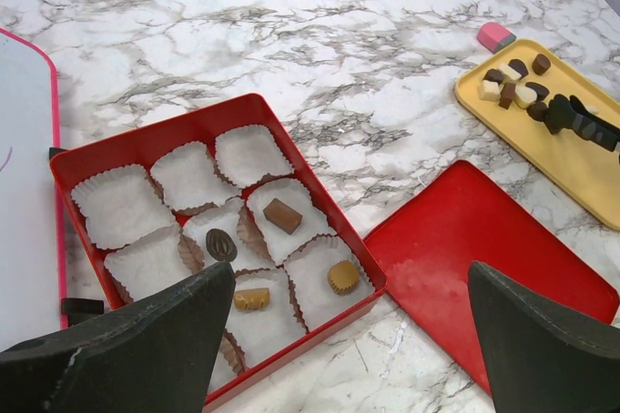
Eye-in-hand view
(1) Euclidean distance to the gripper's fingertips: which is larger, that of the dark round chocolate at (x=221, y=247) or that of the red lid at (x=462, y=224)? Name the object.
Solution: red lid
(2) What is the camera-frame offset (left/right, up/down, forward/back) of the red rectangular box at (x=138, y=146) relative to the dark round chocolate at (x=221, y=247)? Answer in centimetres.
Solution: 8 left, 10 up, 0 forward
